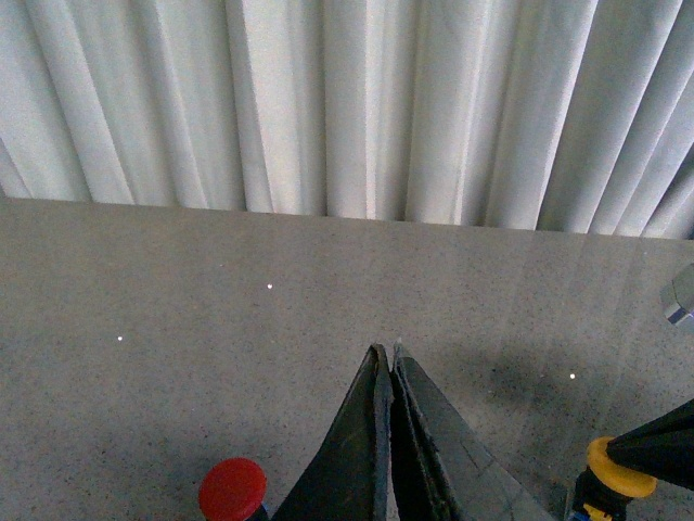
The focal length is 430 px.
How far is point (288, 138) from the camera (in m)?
0.667
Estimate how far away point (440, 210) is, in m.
0.695
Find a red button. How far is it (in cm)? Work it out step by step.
Pixel: (233, 490)
Edge pixels: (200, 488), (266, 488)
Apparent size = 266 - 200 = 66 px
Real size: about 3.8 cm
Depth = focal length * real size / apparent size = 430 * 3.8 / 66 = 24.8 cm
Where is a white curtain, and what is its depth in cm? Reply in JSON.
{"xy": [347, 109], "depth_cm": 61.6}
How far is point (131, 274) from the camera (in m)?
0.581
